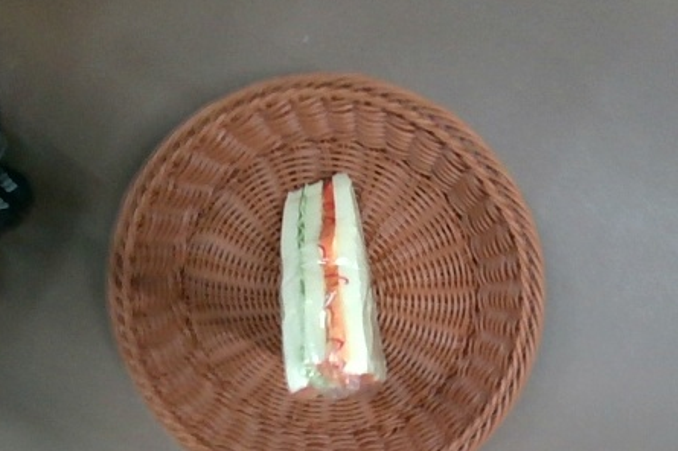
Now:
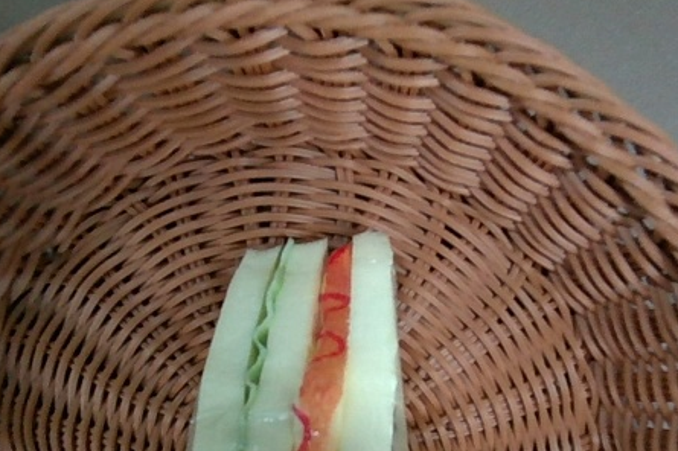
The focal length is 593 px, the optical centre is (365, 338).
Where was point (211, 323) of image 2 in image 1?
[277, 229]
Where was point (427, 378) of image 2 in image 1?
[380, 236]
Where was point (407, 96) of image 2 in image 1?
[343, 113]
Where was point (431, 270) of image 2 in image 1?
[372, 185]
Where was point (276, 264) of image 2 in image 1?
[302, 195]
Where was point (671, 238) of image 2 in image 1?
[458, 151]
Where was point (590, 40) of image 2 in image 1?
[430, 61]
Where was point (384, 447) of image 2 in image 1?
[353, 251]
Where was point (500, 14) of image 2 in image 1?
[385, 58]
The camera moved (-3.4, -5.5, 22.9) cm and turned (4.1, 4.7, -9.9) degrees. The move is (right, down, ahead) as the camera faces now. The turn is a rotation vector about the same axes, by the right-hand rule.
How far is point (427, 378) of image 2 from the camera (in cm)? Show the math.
Match in image 1: (380, 236)
Lens distortion: small
With the camera's turn undone = (380, 236) rotated by (-4.1, -4.7, 9.9) degrees = (345, 279)
Shift in y = 279 - 378 = -99 px
Pixels from centre = 279 - 338 = -59 px
Depth = (focal length * move down - pixels from centre * move ahead) / shift = (593 * (-5.5) - (-59) * 22.9) / (-99) = (-3261.5 - (-1351.1)) / (-99) = -1910.4 / (-99) = 19.3 cm
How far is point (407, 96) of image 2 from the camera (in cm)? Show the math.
Match in image 1: (343, 113)
Lens distortion: small
With the camera's turn undone = (343, 113) rotated by (-4.1, -4.7, 9.9) degrees = (330, 155)
Shift in x = 330 - 407 = -77 px
Pixels from centre = 330 - 365 = -35 px
Depth = (focal length * move right - pixels from centre * move ahead) / shift = (593 * (-3.4) - (-35) * 22.9) / (-77) = (-2016.2 - (-801.5)) / (-77) = -1214.7 / (-77) = 15.8 cm
